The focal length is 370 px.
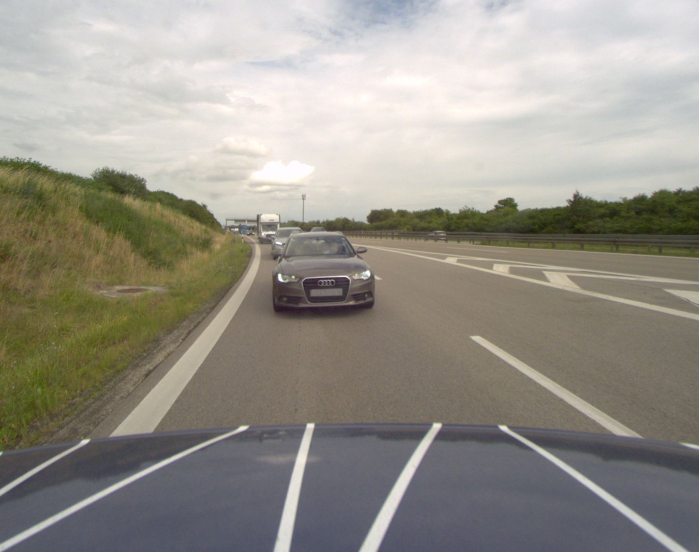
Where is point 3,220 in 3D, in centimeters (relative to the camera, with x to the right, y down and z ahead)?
(-1030, -161, 996)

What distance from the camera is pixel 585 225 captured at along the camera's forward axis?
44.0m

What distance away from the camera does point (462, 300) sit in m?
8.52

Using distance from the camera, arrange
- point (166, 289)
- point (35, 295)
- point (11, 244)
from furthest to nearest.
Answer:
point (166, 289) → point (11, 244) → point (35, 295)

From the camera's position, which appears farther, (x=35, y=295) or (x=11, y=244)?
(x=11, y=244)

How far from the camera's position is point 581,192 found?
1818 inches

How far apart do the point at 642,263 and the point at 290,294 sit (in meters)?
15.0

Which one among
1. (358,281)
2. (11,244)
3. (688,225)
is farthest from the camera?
(688,225)

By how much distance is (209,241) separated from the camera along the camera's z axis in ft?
90.5

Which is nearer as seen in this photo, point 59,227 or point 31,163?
point 59,227

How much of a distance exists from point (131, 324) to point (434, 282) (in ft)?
25.9

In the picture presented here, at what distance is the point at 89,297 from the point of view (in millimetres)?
8288

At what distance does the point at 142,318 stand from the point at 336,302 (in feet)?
12.3

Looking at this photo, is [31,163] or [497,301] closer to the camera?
[497,301]

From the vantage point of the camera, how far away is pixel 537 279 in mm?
11420

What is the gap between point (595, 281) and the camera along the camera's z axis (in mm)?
10898

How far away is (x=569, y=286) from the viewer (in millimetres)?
10196

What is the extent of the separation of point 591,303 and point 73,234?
15701 millimetres

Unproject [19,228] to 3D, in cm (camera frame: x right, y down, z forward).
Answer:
(-1012, -144, 1034)

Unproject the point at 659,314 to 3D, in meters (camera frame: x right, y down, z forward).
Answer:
(5.32, 0.61, 7.27)

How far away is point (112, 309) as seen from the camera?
7925 mm

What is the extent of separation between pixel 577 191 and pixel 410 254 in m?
35.1

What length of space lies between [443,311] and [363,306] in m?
1.79
